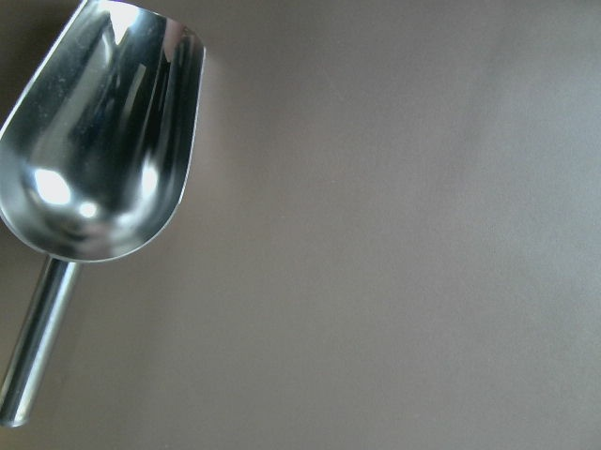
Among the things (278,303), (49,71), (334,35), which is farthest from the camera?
(278,303)

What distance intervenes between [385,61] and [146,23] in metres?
0.14

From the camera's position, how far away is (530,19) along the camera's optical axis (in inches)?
10.82

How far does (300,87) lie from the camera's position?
0.27 metres

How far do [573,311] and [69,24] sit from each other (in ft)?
1.21

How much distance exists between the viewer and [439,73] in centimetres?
27.5

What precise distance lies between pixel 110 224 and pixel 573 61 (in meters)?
0.31

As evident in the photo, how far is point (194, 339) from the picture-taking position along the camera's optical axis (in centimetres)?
28.9

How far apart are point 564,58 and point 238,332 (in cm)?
28.0

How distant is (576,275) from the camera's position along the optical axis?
1.002 ft

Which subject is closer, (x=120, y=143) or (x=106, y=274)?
(x=120, y=143)

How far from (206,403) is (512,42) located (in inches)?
12.29

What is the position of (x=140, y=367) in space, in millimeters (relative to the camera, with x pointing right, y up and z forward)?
(-107, -96, 289)

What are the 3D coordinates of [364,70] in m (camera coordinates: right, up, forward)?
(0.039, 0.096, 0.271)

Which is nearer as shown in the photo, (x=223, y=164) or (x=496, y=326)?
(x=223, y=164)

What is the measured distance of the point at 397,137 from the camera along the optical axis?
279 millimetres

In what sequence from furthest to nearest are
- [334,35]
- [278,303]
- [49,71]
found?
1. [278,303]
2. [334,35]
3. [49,71]

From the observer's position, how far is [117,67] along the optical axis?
243 mm

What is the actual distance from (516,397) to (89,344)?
30.1cm

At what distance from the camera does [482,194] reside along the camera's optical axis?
29.0 centimetres

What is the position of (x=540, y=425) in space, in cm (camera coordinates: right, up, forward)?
(17.8, -15.1, 32.2)

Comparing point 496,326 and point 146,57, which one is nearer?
point 146,57

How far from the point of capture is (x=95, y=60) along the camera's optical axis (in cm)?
23.9
